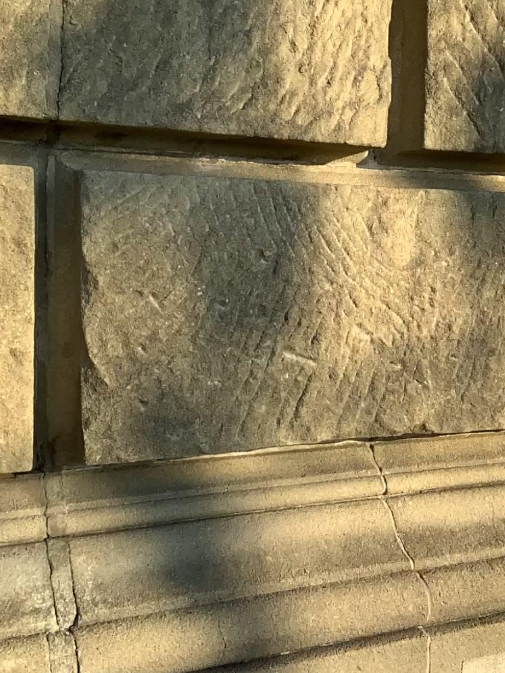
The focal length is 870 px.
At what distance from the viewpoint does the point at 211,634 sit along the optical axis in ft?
4.38

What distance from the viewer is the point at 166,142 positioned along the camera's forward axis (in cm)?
138

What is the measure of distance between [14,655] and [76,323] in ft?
1.51

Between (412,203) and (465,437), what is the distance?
49 cm

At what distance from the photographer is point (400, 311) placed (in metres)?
1.53

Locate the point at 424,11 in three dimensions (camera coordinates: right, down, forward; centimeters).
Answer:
(30, -57, 149)

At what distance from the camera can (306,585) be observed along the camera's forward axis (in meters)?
1.43

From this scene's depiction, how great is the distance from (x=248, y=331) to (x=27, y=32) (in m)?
0.56

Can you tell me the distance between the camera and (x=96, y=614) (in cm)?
130

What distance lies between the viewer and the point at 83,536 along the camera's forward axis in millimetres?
1377

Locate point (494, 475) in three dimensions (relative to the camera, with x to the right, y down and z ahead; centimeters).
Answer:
(47, 27, 171)

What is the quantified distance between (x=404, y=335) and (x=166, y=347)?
437 mm

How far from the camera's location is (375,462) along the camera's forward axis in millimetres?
1627

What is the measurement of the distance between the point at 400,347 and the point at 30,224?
66cm

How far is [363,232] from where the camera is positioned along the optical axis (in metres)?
1.49

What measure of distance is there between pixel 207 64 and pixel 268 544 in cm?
78

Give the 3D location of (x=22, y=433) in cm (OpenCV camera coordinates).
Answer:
(-35, 15, 135)

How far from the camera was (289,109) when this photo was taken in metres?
1.39
